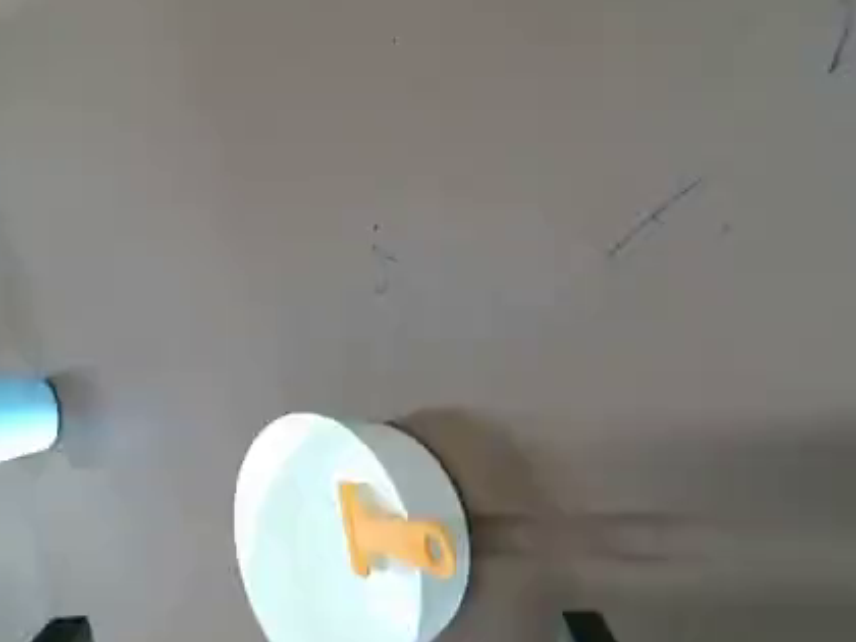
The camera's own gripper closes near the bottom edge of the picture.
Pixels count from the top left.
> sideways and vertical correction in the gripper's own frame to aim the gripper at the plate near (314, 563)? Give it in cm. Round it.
left 2 centimeters / down 7 centimeters
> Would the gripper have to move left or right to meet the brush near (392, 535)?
right
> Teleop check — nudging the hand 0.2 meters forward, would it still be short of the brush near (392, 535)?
no
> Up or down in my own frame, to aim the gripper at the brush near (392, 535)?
down
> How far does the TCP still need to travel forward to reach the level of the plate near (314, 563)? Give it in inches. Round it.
8 inches
